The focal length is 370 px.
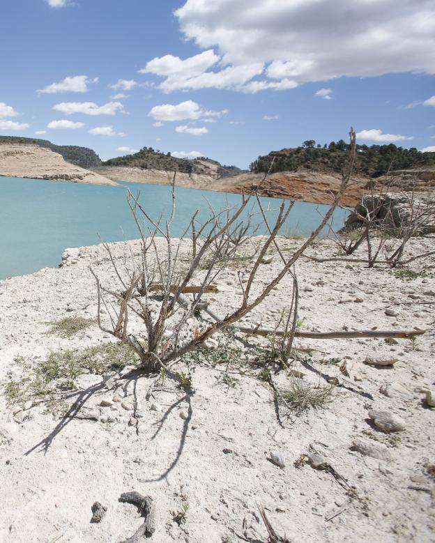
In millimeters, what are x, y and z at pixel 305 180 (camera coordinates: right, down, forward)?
(9944, -10298, 41375)

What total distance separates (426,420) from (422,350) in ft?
3.13

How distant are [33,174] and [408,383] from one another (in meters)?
49.5

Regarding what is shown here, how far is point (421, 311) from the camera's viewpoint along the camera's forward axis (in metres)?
3.62

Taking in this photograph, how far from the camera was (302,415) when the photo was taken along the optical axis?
2129mm

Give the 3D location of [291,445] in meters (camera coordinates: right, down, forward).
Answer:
(0.38, 0.90, 1.90)

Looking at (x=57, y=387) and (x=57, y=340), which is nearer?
(x=57, y=387)

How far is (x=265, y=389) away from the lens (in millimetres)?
2375

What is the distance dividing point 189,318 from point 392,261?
3417 millimetres

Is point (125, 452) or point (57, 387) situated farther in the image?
point (57, 387)

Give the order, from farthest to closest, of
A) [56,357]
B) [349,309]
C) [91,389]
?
1. [349,309]
2. [56,357]
3. [91,389]

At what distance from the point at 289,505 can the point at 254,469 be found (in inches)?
9.8

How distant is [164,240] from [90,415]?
928cm

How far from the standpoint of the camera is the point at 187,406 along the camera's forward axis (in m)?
2.21

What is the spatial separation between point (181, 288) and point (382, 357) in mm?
1606

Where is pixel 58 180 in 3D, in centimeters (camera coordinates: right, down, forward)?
(-1926, -1104, 4438)

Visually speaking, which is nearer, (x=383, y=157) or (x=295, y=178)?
(x=383, y=157)

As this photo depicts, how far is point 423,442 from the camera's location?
1.81 m

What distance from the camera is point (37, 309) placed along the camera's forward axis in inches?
171

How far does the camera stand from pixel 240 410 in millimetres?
2180

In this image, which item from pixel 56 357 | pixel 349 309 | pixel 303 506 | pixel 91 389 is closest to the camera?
pixel 303 506

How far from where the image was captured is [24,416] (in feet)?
6.98

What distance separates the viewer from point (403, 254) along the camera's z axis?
678 centimetres
